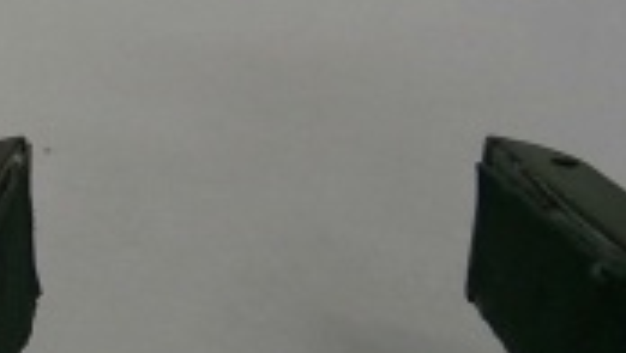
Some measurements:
The actual distance between the spot at column 530, row 9 and the spot at column 167, row 124 is close to 8.3 cm.
From the camera, the spot at column 167, row 124 is more distant than the spot at column 599, row 325 by 8.2 cm.
In the comparison between the spot at column 84, row 221 and the spot at column 5, row 149, the closer to the camera is the spot at column 5, row 149.
The distance from the camera to the spot at column 41, row 91 is 16.6 cm.
The straight-line distance between the spot at column 41, row 91 and the spot at column 84, row 221 is 3.6 cm.
Taking depth into account, the spot at column 599, row 325 and the spot at column 5, row 149 are 6.7 cm apart.
The spot at column 577, row 106 has a depth from the camera of 16.4 cm.
